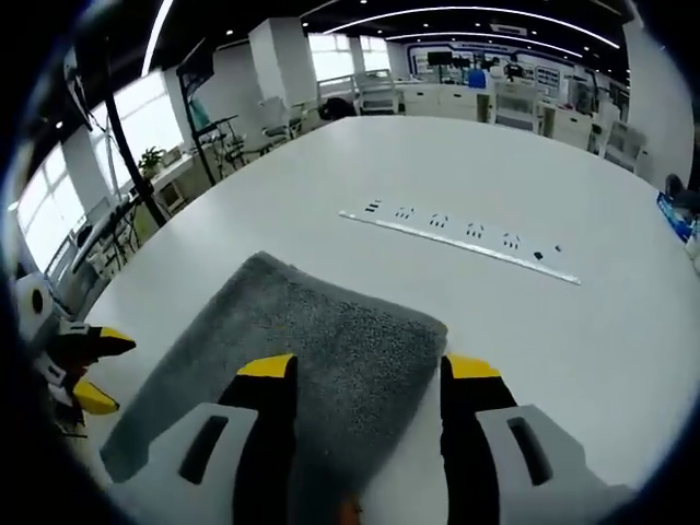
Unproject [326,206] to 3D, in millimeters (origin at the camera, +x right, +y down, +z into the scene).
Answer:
(-48, -66, 305)

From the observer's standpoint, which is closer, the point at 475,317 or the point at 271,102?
the point at 475,317

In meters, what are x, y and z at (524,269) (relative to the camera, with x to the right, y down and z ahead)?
(0.151, 0.014, 0.177)

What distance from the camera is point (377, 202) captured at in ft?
0.96

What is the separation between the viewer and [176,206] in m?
2.76

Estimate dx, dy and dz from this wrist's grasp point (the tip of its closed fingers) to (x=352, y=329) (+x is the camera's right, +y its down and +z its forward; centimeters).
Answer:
(-1.7, -0.8, 1.3)

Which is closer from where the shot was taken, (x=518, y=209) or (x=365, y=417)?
(x=365, y=417)

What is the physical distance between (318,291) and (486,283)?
0.14 metres

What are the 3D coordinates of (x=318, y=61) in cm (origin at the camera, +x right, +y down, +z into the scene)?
(-96.9, -431.1, 373.8)

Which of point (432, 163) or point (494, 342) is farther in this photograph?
point (432, 163)

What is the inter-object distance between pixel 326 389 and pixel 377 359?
0.120 feet

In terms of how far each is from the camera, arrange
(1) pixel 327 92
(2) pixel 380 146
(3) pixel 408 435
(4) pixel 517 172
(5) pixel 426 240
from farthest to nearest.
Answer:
(1) pixel 327 92, (2) pixel 380 146, (4) pixel 517 172, (5) pixel 426 240, (3) pixel 408 435

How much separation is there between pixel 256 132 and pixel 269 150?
464 mm

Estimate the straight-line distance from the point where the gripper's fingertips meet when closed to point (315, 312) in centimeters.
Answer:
5.6

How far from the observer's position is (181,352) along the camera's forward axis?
0.496 ft

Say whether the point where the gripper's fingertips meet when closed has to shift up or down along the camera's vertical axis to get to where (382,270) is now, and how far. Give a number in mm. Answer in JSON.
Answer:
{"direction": "up", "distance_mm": 41}

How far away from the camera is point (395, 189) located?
309 mm

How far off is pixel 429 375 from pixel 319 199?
0.28 meters

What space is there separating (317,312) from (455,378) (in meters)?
0.10

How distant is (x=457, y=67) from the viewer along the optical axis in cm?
365.0

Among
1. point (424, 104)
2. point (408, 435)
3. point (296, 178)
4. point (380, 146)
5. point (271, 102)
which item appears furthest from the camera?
point (271, 102)

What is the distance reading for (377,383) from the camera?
0.12m

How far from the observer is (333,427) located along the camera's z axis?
0.340ft

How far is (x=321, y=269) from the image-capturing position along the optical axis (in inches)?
8.68

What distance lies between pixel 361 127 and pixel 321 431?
72.8 cm

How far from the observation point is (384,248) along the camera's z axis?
22.7 centimetres

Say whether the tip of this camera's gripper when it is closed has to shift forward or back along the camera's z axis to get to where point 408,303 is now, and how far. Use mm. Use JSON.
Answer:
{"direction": "forward", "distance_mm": 50}
